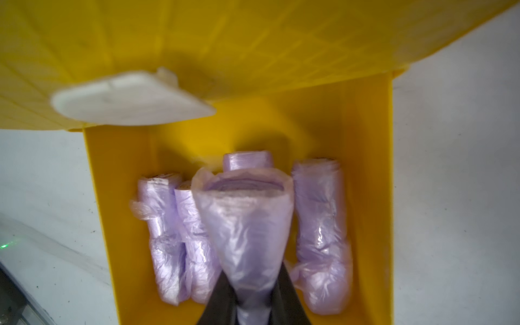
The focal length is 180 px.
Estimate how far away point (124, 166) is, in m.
0.155
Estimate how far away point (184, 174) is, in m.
0.178
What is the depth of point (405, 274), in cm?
14.5
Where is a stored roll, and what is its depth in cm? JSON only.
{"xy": [241, 159], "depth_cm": 13.6}
